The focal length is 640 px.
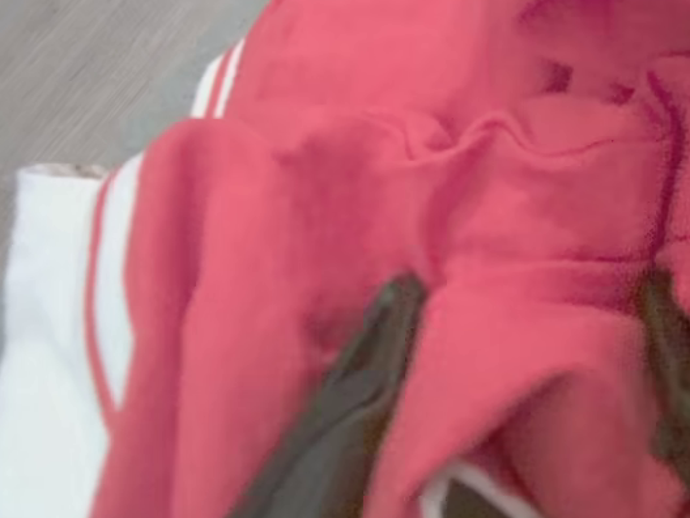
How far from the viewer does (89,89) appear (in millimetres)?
804

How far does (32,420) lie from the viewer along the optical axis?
0.116 meters

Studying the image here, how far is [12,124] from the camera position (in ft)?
2.693

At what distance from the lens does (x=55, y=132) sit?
0.786 metres

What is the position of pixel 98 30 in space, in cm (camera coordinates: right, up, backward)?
(-28.2, 27.1, -84.9)

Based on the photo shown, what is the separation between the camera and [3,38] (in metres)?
0.907

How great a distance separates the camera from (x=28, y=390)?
0.388 ft

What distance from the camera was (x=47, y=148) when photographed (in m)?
0.782

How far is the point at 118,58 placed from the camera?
811 millimetres

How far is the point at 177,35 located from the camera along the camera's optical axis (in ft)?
2.616
